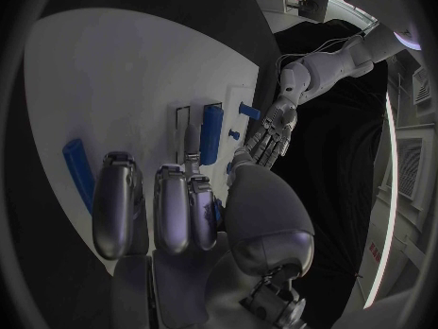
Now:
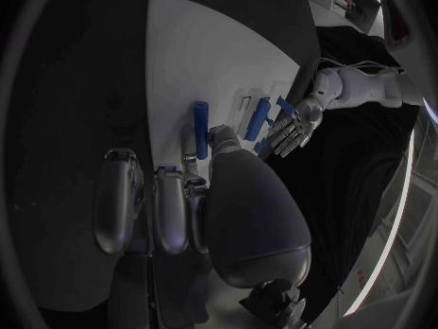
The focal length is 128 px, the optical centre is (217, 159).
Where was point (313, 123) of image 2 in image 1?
[289, 124]
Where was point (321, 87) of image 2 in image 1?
[288, 83]
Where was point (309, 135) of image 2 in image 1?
[288, 139]
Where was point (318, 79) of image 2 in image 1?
[283, 77]
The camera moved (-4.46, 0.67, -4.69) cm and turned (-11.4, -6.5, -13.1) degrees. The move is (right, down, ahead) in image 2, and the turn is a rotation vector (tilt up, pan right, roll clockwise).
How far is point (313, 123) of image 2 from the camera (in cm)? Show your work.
Match in image 1: (289, 124)
Lens distortion: too large to triangulate
Estimated depth ≈ 28.6 cm
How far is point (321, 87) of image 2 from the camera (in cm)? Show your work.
Match in image 1: (288, 83)
Lens distortion: too large to triangulate
Estimated depth ≈ 27.4 cm
